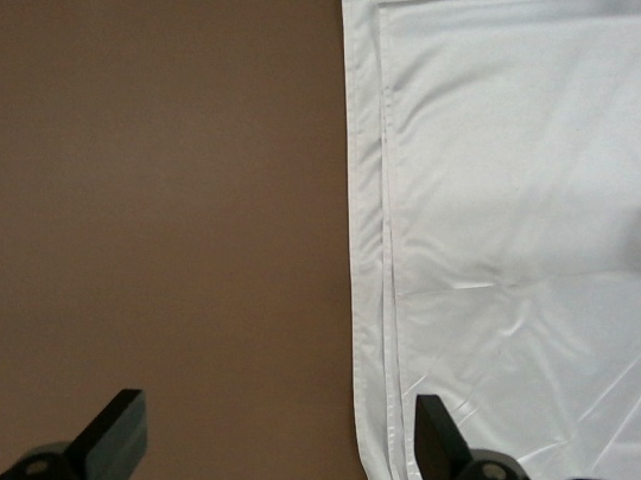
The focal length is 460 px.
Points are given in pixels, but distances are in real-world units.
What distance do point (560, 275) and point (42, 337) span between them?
682 mm

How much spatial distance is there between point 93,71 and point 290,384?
467 millimetres

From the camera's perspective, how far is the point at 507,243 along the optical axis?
23.19 inches

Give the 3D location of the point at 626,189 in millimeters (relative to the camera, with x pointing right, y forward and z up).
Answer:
(384, 583, 64)

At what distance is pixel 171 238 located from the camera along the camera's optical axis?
1.906 feet

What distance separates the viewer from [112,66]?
551 millimetres

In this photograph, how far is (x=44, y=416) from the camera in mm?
609

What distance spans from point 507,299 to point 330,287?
0.230 m

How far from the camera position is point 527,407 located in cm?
61.8

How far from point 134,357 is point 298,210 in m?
0.292

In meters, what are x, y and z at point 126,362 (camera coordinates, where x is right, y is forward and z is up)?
(-0.258, 0.601, -0.162)

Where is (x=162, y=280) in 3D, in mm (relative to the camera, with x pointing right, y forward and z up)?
(-204, 588, -52)

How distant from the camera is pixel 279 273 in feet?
1.935

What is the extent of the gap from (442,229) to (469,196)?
0.175 feet

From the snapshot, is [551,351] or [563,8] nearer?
[563,8]

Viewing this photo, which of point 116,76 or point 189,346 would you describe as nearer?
point 116,76

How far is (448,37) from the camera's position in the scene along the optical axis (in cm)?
55.3

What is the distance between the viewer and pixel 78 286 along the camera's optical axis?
586mm

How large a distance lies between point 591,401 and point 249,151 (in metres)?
0.559

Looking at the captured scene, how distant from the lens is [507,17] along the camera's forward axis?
551mm
